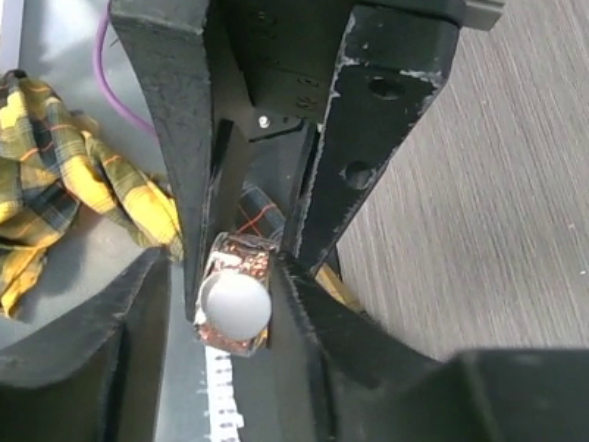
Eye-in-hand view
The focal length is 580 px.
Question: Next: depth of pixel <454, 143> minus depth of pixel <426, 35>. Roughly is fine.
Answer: 15 inches.

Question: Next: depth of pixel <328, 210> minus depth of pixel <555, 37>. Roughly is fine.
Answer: -13 inches.

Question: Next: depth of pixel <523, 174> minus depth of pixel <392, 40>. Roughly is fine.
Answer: 14 inches.

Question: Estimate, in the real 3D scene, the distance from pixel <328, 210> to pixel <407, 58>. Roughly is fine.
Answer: 2 inches.

